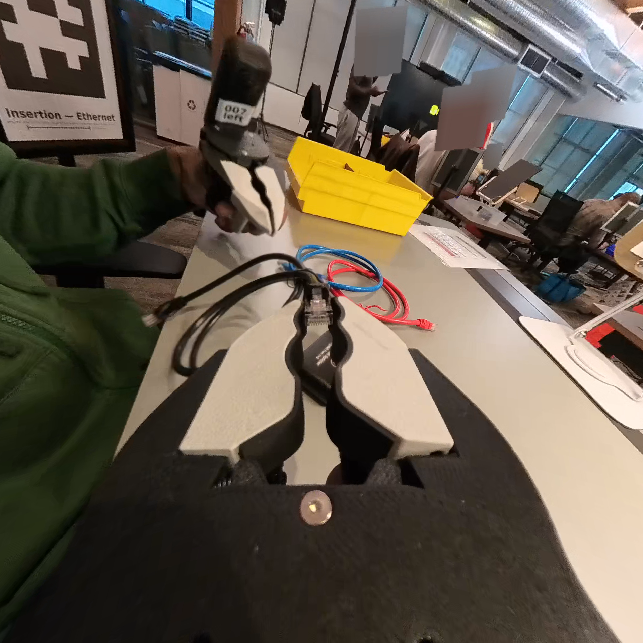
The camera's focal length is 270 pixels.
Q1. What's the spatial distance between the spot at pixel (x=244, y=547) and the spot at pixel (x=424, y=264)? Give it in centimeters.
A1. 60.4 cm.

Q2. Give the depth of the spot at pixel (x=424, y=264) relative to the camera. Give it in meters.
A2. 0.578 m.

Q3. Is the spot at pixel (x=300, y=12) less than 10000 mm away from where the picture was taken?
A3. Yes.

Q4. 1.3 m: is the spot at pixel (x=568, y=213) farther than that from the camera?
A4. Yes.

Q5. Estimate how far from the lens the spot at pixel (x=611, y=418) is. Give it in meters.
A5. 0.376 m.

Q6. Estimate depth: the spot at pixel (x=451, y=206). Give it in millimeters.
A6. 2316 mm.

